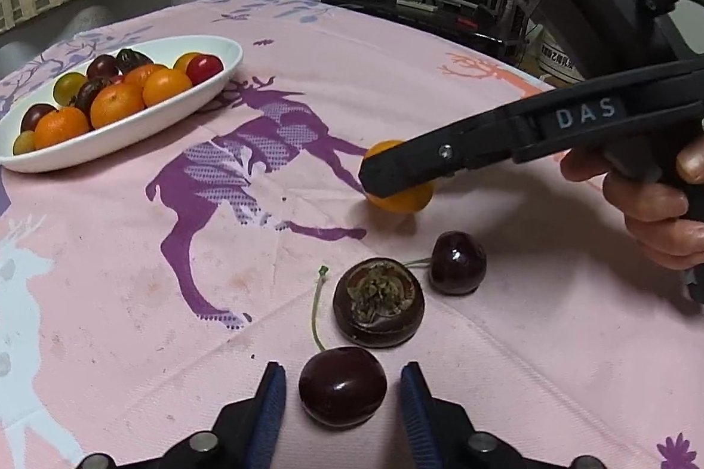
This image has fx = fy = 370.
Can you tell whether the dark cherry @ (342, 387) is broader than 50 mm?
Nope.
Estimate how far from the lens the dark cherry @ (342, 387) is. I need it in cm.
Depth: 11.4 cm.
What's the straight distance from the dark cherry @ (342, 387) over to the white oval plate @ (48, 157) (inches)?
About 9.1 in apart.
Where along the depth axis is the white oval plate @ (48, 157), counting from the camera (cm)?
Maybe 17.4 cm.
